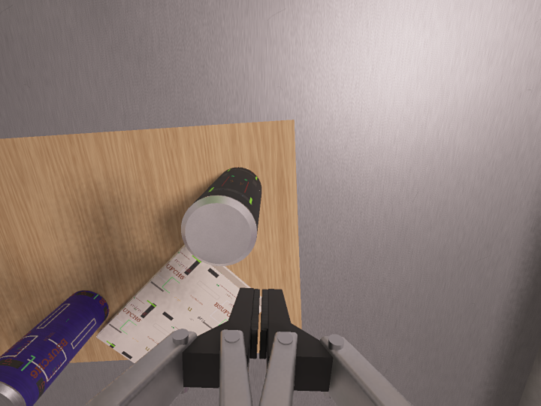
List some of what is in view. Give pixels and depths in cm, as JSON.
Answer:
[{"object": "book", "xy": [173, 305], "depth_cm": 33.1}, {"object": "can", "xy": [224, 219], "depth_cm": 17.8}]

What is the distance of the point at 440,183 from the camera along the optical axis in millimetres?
310

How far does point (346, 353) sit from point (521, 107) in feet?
1.175

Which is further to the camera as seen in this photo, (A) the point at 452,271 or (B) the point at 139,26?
(A) the point at 452,271

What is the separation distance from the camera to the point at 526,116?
289 mm

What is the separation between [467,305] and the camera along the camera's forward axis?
0.357 meters

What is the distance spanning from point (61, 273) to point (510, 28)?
1.891ft

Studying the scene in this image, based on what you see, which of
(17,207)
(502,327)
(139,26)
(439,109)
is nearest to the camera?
(139,26)

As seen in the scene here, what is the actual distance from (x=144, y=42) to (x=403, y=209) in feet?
1.103

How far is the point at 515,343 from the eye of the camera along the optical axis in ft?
1.233

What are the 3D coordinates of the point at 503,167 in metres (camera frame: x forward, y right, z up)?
(0.305, 0.268, 0.041)

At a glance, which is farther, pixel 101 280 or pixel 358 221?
pixel 101 280

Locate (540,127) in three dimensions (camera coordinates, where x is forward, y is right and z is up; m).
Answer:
(0.293, 0.297, 0.083)

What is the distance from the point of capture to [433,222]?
32.4cm

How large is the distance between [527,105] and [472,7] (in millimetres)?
120

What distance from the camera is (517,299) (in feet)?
1.165

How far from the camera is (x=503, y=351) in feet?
1.245

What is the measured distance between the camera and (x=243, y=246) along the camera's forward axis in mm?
184
